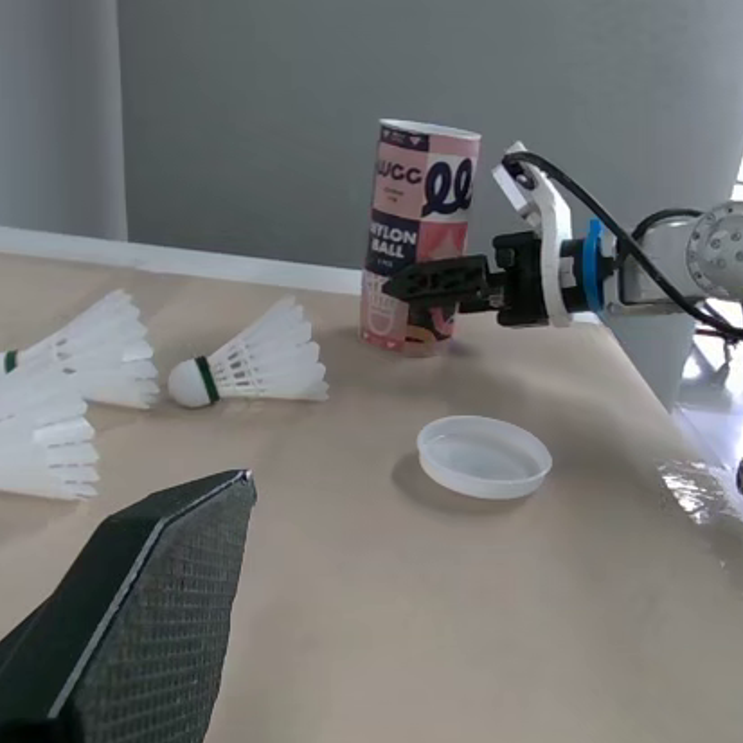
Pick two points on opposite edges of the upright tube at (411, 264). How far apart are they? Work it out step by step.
True span ≈ 14.6 cm
Opposite edges: (400, 349), (431, 125)
Span in the image = √((431 − 400)² + (349 − 125)²) = 226 px
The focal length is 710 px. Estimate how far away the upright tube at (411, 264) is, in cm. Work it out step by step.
Distance from the camera = focal length × true span / span in the image = 710 × 14.6 / 226 = 45.9 cm
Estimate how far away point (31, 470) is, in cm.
27.1
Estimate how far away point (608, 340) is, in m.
0.589
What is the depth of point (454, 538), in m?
0.301
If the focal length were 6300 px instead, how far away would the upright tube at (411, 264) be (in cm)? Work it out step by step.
Distance from the camera = focal length × true span / span in the image = 6300 × 14.6 / 226 = 407.0 cm
